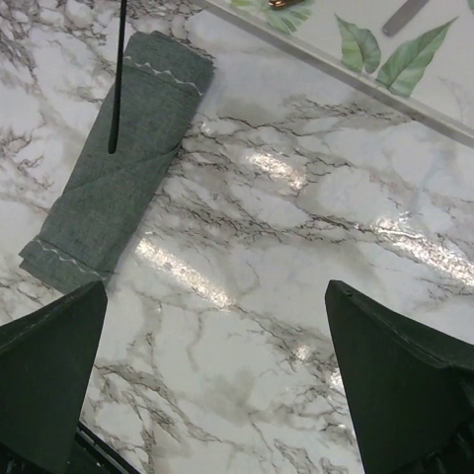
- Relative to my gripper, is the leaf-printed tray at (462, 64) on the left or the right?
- Right
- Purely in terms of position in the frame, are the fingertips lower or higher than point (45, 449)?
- Higher
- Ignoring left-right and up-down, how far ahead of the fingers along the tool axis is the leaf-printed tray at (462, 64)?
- ~207 mm
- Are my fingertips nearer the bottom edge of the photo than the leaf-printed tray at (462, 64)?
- Yes
